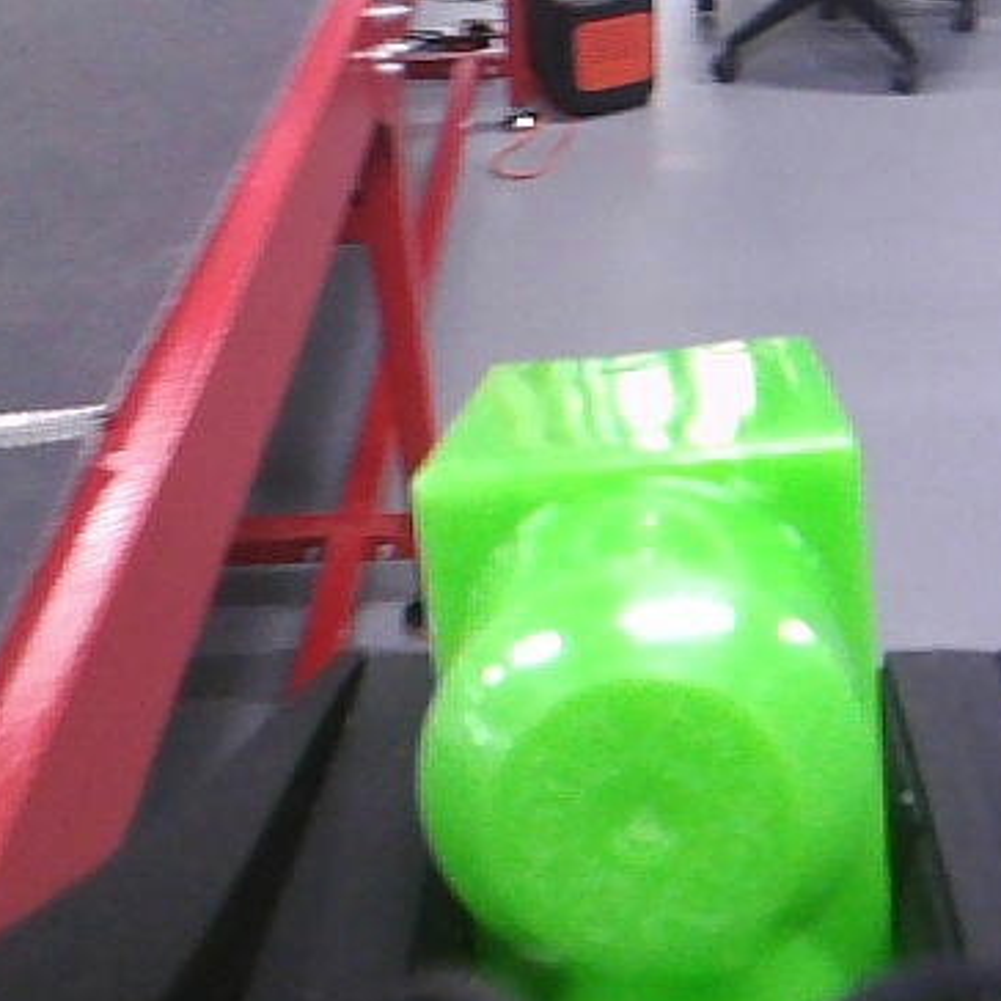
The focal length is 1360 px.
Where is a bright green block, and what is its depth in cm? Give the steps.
Pixel: (655, 807)
Edges: (426, 723), (877, 701)
Span in pixels = sqrt((877 - 426)^2 + (723 - 701)^2) = 452 px
Real span ≈ 3.1 cm
Depth = focal length * real span / span in pixels = 1360 * 3.1 / 452 = 9.3 cm
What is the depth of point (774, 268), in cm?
225.0
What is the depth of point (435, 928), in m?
0.093
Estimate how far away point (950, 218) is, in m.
2.370
